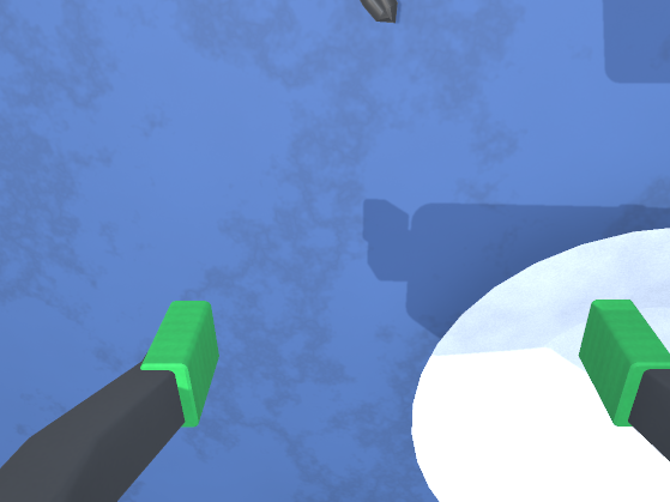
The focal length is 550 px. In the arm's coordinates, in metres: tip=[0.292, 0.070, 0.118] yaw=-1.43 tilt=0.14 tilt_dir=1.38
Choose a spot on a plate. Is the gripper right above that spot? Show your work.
Plate: at (535, 388)
Where the gripper would land: (413, 165)
Offset right in the picture ≈ 0.061 m
Offset up in the picture ≈ -0.109 m
Picture right, in the arm's axes = (cos(yaw), sin(yaw)) = (cos(-1.43), sin(-1.43)) = (0.140, -0.990)
Picture up, in the arm's axes = (-sin(yaw), cos(yaw)) = (0.990, 0.140)
Move = offset right × picture right + offset up × picture up = 0.061 × (0.140, -0.990) + (-0.109) × (0.990, 0.140) = (-0.099, -0.076) m
Target = tip + move = (0.292, 0.070) + (-0.099, -0.076) = (0.193, -0.006) m
Distance to move = √((-0.099)² + (-0.076)²) = 0.125 m
Lined up (within 0.02 m)? 0.125 ≥ 0.02, so no
